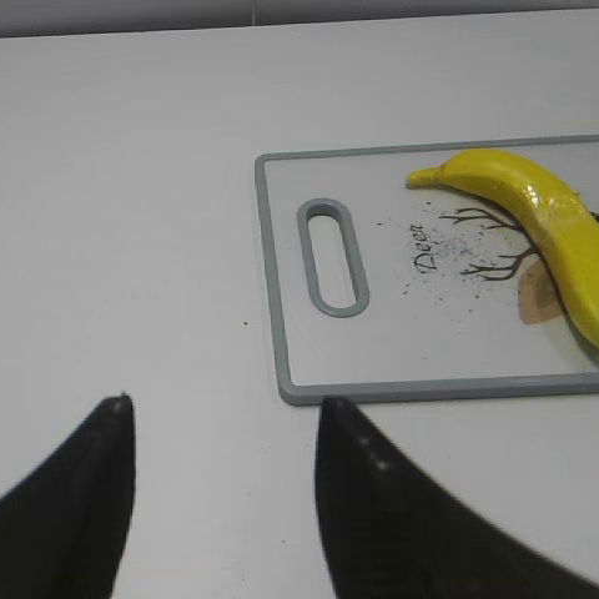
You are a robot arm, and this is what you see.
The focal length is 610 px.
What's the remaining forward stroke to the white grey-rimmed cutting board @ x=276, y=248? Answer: Approx. 12.7in.
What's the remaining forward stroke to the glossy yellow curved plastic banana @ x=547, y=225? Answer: Approx. 11.8in.
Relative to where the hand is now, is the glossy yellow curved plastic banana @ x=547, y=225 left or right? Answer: Right.
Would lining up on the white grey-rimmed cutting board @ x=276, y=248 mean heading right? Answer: Yes.
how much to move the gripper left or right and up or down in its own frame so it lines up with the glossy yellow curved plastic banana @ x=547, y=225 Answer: Right 8.6in, down 1.4in.
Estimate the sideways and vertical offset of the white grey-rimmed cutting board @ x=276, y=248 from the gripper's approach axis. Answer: Right 1.6in, down 2.4in.
